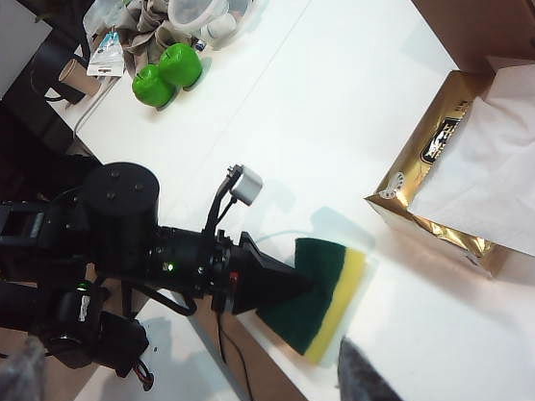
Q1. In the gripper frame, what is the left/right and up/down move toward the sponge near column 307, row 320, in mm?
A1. right: 70; down: 236

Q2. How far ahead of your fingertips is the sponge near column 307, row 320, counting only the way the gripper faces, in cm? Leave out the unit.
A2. 20.8

